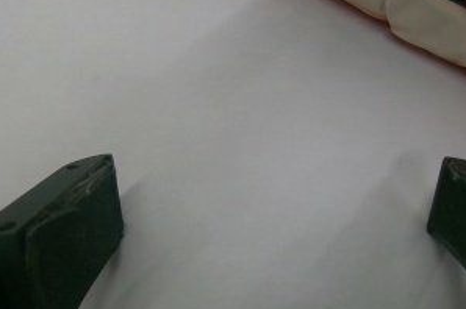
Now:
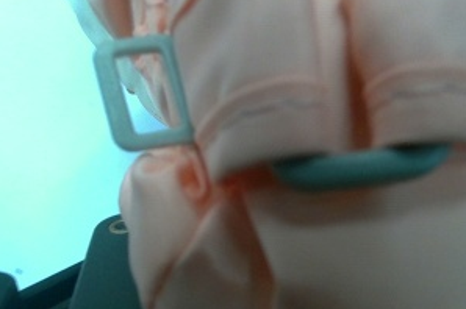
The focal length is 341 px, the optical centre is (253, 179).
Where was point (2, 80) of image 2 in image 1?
out of view
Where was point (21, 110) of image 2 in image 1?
out of view
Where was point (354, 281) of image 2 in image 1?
out of view
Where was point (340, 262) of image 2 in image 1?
out of view
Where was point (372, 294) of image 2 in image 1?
out of view
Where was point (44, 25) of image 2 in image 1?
out of view
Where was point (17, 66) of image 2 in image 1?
out of view
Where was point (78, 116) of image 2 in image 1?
out of view
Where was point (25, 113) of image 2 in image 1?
out of view
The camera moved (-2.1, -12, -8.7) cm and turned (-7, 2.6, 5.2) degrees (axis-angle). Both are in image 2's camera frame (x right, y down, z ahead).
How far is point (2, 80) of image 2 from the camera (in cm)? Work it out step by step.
Same point in image 1: out of view, so can't triangulate
Depth ≈ 23.7 cm
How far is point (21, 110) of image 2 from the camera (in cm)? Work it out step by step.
Same point in image 1: out of view, so can't triangulate
Depth ≈ 23.2 cm
